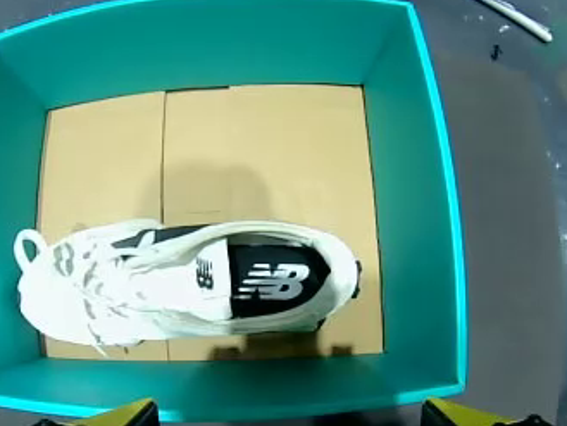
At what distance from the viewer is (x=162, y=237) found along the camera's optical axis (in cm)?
25.8

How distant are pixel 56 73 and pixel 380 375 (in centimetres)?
39.8

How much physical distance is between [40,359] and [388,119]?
408mm

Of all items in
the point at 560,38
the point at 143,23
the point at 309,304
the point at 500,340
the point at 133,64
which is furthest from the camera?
the point at 560,38

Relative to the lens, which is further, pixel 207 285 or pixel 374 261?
pixel 374 261

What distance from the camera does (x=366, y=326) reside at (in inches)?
13.19

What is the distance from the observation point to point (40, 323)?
253 mm

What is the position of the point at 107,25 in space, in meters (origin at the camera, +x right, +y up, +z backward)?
(-0.144, 0.163, -0.252)

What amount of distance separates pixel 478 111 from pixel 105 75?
43.3 cm

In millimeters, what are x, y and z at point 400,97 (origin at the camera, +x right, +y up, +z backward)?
(98, 102, -293)

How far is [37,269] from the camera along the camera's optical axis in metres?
0.26

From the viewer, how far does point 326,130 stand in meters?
0.37

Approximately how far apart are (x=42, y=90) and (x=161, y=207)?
0.19 meters

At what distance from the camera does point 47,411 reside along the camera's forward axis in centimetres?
17.1

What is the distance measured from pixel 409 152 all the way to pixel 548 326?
1.038 ft

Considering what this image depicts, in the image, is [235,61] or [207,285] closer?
[207,285]

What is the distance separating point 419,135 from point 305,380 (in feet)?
0.67

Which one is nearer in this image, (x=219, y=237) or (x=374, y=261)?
(x=219, y=237)

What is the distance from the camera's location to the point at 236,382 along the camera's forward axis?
24.3 cm

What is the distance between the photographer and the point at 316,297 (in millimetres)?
229

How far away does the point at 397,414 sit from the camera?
322mm

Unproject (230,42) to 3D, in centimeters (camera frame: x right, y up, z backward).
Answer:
(-4.8, 15.6, -30.3)

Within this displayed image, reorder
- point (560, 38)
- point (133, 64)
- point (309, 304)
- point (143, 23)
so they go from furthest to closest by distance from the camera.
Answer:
point (560, 38) > point (133, 64) > point (143, 23) > point (309, 304)
